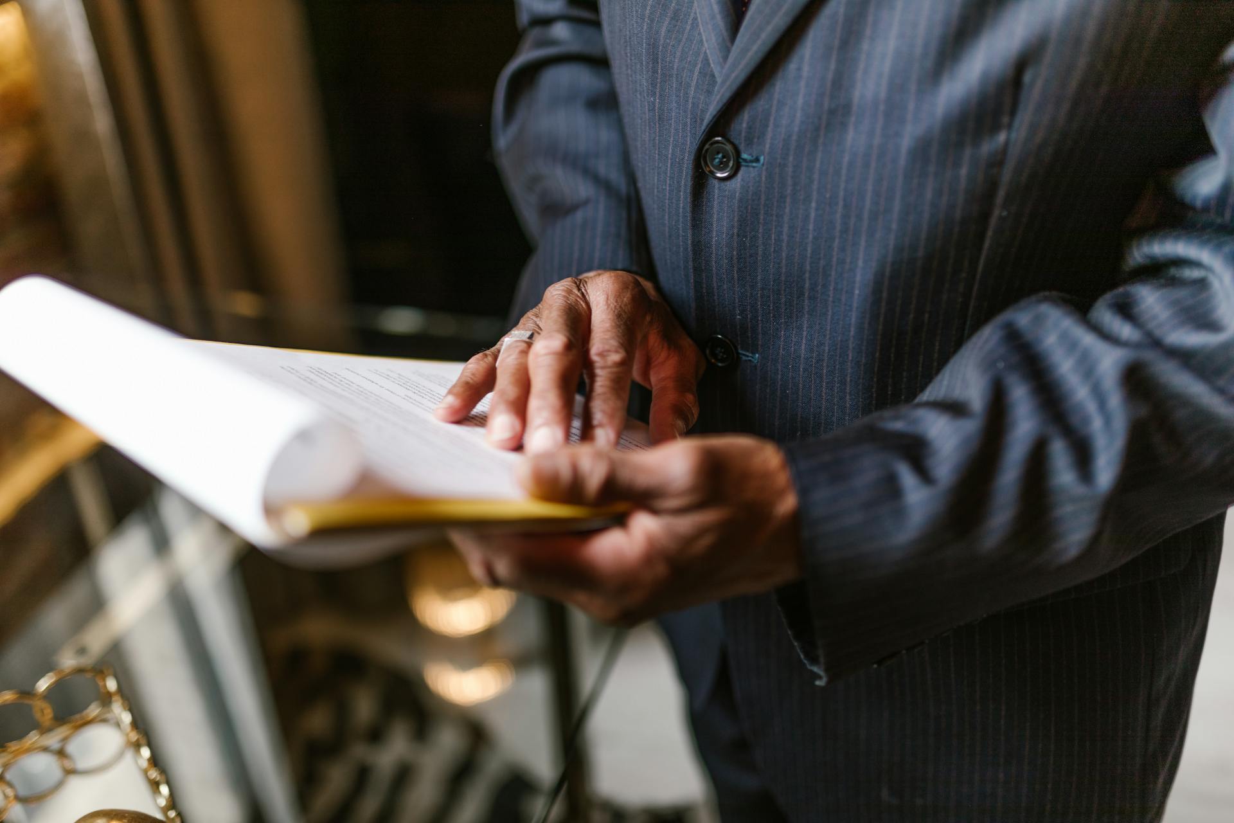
- distance between the yellow legal pad seen at (442, 515) and the spot at pixel (1065, 512): 14.9 inches
- 3D distance between the spot at pixel (270, 461) and the spot at pixel (1007, 342): 17.8 inches
- depth difference (the spot at pixel (1007, 342) farther than the yellow legal pad seen at (442, 515)): 6.7 inches
- nearer to lens (the spot at pixel (958, 17) / the spot at pixel (270, 461)): The spot at pixel (270, 461)
- viewer distance to the spot at pixel (1065, 512): 23.2 inches
